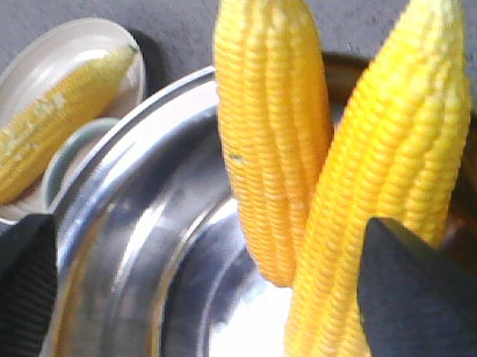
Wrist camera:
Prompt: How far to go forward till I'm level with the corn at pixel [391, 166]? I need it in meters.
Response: 0.062

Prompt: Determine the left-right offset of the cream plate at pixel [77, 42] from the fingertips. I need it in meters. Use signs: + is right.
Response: -0.121

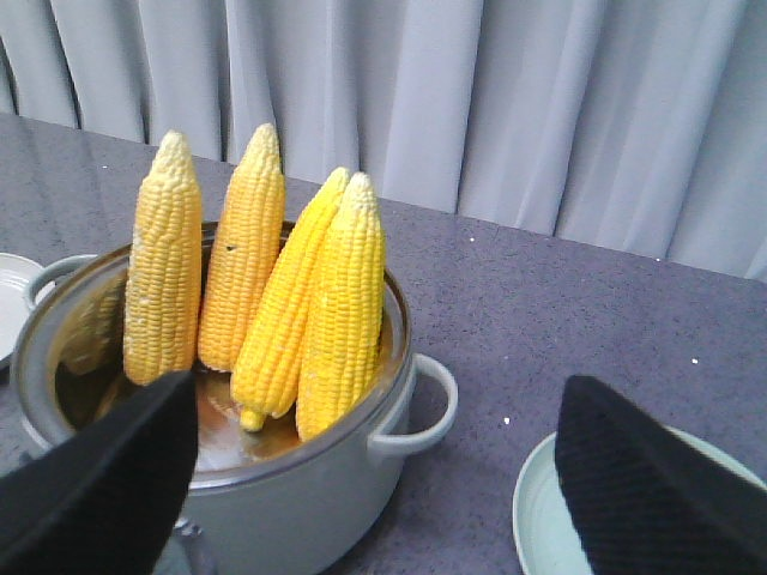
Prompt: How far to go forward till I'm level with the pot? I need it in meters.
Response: 0.138

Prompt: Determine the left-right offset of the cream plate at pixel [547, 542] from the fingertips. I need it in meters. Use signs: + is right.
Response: 0.111

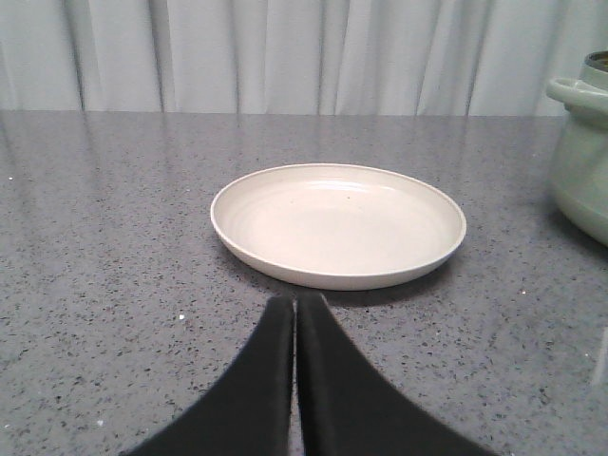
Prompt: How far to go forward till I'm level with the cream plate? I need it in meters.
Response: 0.258

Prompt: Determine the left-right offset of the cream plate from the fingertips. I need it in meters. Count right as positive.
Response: 0.026

